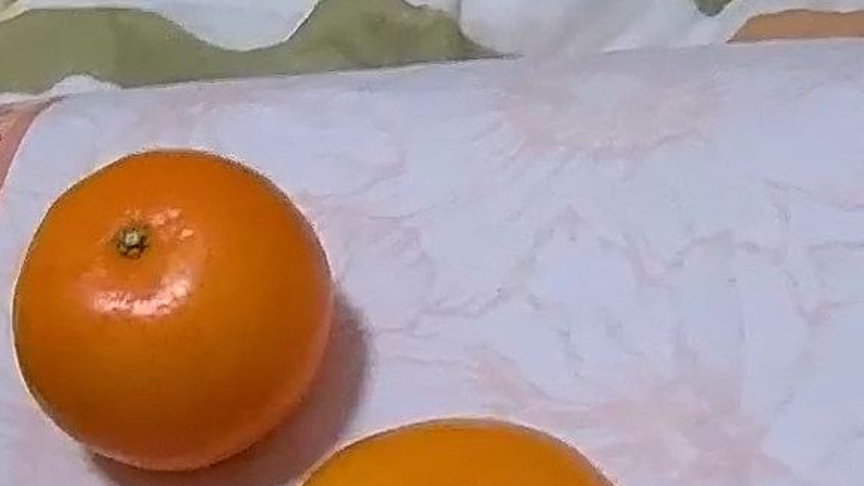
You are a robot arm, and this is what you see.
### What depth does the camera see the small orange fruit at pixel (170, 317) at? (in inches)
6.8in

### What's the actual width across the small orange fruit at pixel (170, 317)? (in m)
0.055m

